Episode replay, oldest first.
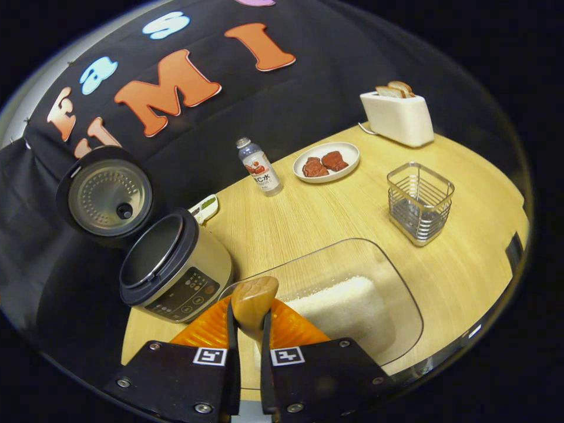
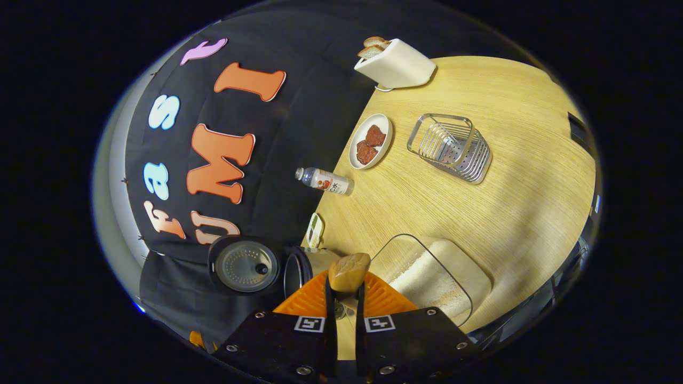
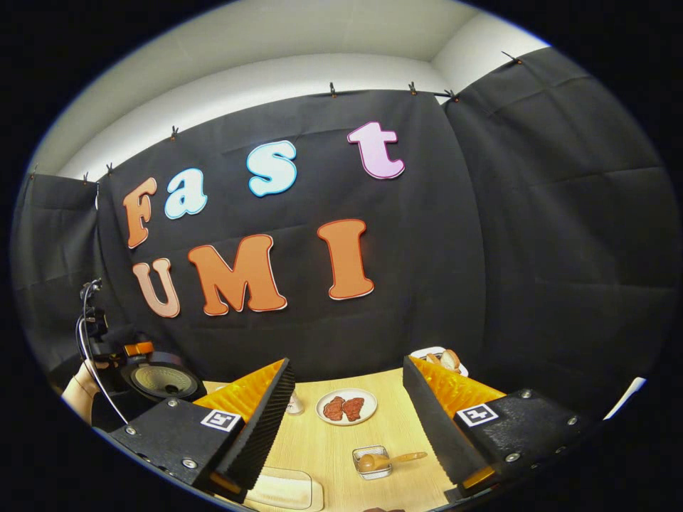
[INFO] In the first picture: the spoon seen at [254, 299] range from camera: 10.8 cm
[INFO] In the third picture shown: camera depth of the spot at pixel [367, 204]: 76.1 cm
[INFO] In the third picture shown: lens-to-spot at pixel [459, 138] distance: 76.2 cm
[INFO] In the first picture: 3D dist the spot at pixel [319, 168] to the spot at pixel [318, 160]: 5.9 cm
